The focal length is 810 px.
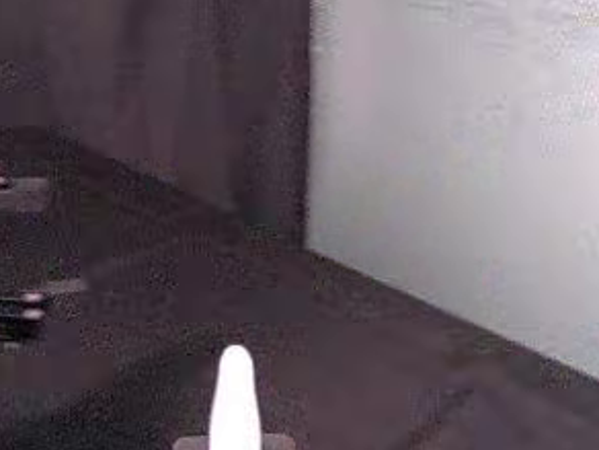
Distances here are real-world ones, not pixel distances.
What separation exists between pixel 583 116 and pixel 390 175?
23.7cm

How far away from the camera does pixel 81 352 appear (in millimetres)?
508

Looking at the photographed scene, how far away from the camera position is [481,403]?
1.593ft

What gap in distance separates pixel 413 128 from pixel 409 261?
16.4 centimetres

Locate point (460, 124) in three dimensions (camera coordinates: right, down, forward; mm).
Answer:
(166, -107, 879)

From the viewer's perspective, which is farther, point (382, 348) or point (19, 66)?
point (19, 66)

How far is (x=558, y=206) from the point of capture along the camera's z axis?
0.837m

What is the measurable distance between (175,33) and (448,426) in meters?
0.601

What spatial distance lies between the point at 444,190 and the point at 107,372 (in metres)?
0.523

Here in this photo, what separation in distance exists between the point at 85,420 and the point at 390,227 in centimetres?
59.0

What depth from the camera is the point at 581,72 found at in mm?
780

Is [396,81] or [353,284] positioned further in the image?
[396,81]

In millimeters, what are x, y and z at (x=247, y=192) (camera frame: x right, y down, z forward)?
(-67, -42, 1017)

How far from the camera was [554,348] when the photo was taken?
0.895 m

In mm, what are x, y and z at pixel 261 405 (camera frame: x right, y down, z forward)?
(-23, 103, 474)

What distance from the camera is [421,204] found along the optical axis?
94.6 centimetres

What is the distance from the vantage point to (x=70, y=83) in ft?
2.951

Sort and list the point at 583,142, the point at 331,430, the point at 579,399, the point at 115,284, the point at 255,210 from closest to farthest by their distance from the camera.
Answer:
the point at 331,430
the point at 579,399
the point at 115,284
the point at 583,142
the point at 255,210

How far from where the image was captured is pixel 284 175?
0.998 meters

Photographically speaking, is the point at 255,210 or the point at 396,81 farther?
the point at 255,210

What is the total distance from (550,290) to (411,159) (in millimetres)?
199

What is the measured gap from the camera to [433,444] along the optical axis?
45.6 cm

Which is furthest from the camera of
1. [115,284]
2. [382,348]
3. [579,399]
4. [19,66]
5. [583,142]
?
[19,66]
